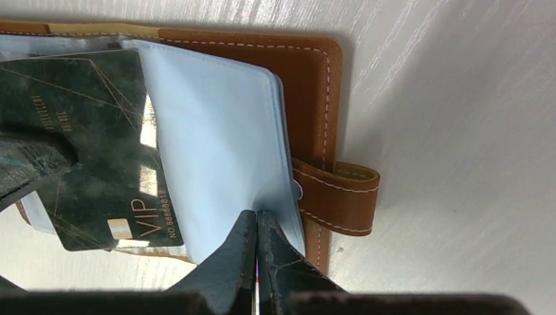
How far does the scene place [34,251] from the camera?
22.7 cm

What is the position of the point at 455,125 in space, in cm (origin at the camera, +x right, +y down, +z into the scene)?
(5.0, -0.9, 11.8)

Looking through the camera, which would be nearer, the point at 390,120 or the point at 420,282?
the point at 390,120

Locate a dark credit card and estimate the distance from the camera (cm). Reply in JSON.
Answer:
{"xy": [93, 156], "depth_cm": 15.1}

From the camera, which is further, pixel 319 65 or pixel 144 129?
pixel 144 129

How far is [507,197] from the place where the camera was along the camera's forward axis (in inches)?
4.85

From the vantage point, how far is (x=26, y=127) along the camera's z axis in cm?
14.5

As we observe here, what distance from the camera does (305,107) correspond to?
12.6 cm

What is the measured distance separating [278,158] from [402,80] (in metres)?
0.043

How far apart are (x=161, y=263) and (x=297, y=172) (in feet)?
0.327

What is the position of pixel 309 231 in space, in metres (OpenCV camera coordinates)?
(0.012, 0.027, 0.150)

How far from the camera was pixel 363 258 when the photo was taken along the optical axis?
15.1cm

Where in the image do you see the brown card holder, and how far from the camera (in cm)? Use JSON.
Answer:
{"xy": [306, 66], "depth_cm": 12.2}

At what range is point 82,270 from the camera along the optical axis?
22.0cm

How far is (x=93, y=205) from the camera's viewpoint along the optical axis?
16.2 centimetres

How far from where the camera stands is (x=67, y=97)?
5.51 inches

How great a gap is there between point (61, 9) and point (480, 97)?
0.452ft

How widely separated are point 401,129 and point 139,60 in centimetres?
8.6
